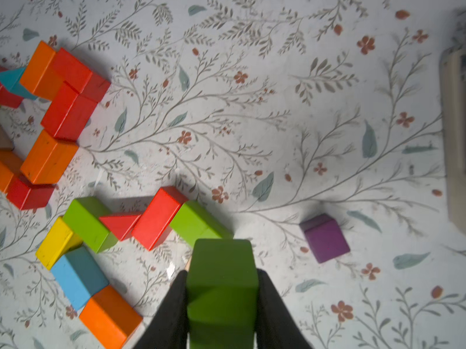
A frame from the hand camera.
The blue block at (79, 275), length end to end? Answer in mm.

around 57mm

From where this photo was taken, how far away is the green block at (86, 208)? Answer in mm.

around 229mm

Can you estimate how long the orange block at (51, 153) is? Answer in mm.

around 62mm

